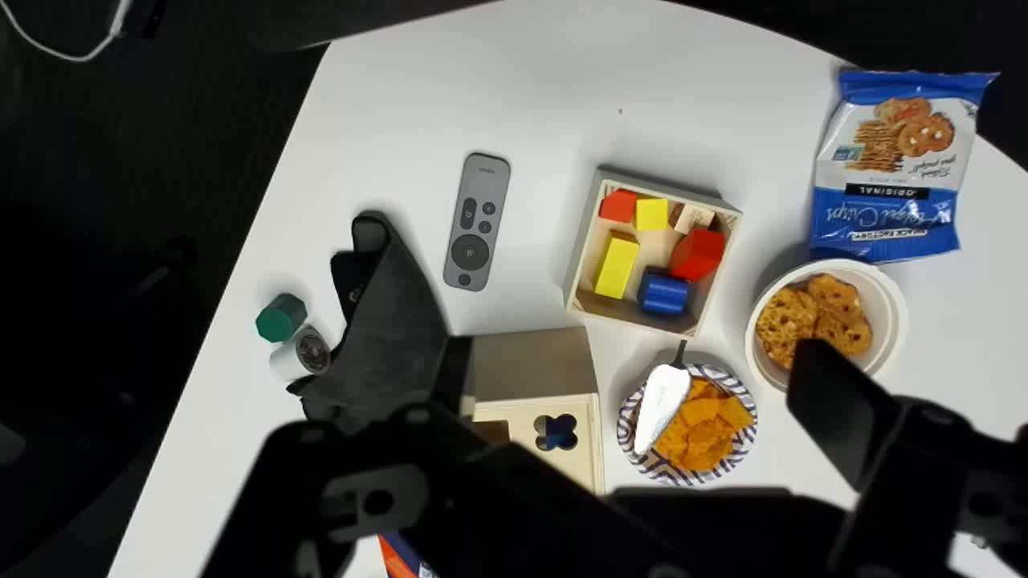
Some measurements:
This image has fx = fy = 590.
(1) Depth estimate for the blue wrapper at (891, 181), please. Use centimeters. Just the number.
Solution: 57.0
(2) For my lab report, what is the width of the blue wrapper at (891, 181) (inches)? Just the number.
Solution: 5.5
